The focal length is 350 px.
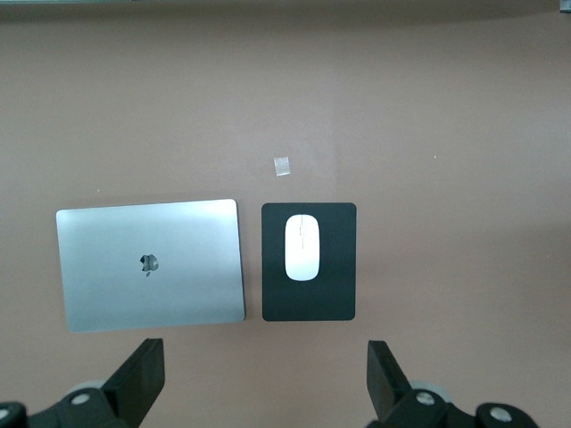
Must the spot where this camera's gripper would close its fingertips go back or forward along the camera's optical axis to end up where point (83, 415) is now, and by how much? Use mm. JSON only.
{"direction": "back", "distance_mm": 66}

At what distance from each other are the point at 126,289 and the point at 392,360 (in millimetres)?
563

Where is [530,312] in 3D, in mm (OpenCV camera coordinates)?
(437, 171, 618)

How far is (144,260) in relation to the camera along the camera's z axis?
58.5cm

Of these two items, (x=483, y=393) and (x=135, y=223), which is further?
(x=483, y=393)

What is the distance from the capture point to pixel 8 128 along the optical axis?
1.896 ft

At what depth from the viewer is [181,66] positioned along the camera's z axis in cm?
57.9

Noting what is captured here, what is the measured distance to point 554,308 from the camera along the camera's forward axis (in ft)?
2.03

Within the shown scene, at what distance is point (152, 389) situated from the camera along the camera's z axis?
140 mm

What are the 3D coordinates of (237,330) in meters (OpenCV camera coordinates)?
(-0.089, 0.198, 0.606)

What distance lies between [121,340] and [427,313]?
0.54m

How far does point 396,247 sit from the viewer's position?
0.61 meters

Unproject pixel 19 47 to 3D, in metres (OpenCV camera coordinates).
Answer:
(-0.447, -0.283, 0.571)

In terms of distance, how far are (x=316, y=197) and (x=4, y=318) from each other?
580 mm

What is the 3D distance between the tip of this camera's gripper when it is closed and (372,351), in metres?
0.05

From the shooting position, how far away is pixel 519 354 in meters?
0.62

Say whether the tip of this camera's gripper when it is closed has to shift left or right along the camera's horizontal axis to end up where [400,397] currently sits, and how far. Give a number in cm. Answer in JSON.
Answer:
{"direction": "right", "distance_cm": 4.6}

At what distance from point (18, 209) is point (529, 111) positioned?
89.9cm

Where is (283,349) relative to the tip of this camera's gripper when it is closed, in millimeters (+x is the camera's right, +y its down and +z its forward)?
(1, 170, 446)

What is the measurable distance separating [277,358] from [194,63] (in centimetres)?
52.8

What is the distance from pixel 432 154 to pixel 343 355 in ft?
1.27

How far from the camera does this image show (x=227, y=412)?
2.016ft

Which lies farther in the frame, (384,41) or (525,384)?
(525,384)

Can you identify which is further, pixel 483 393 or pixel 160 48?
pixel 483 393

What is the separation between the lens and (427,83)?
23.25 inches
